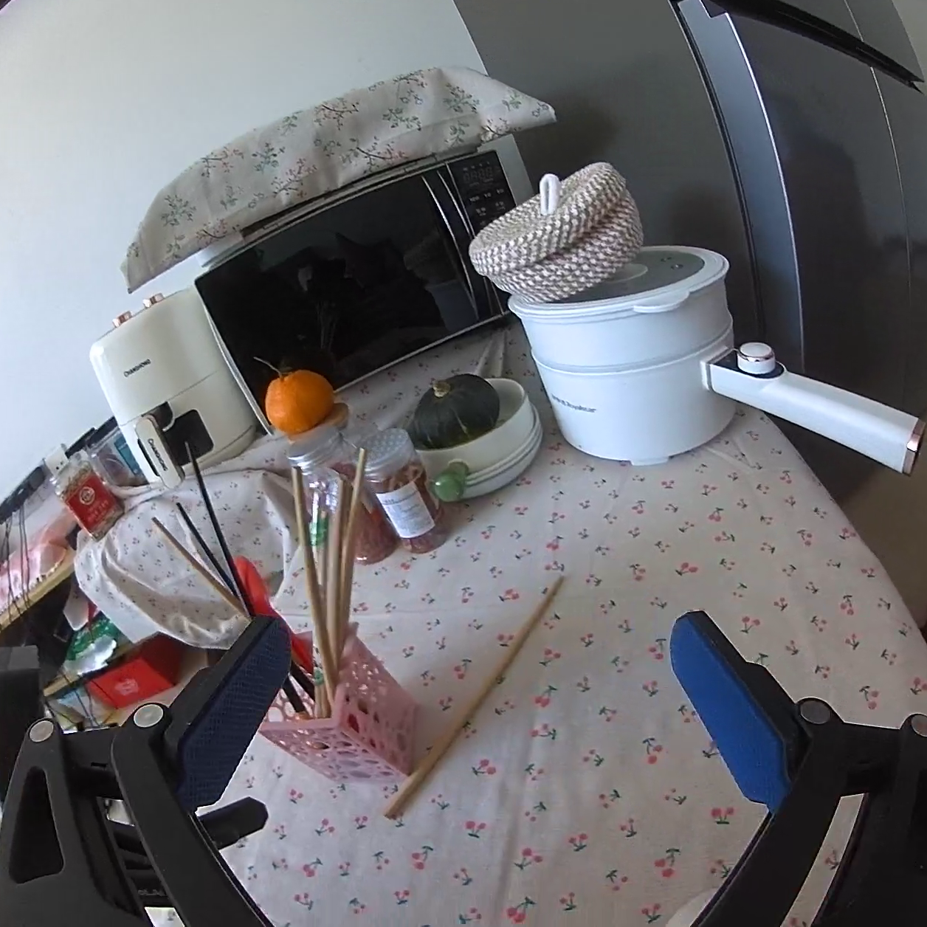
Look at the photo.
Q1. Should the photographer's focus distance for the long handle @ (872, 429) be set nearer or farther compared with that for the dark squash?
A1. nearer

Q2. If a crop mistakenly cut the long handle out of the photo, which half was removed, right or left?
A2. right

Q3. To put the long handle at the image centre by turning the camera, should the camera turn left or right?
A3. right

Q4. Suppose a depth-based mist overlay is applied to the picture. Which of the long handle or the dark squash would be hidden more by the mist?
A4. the dark squash

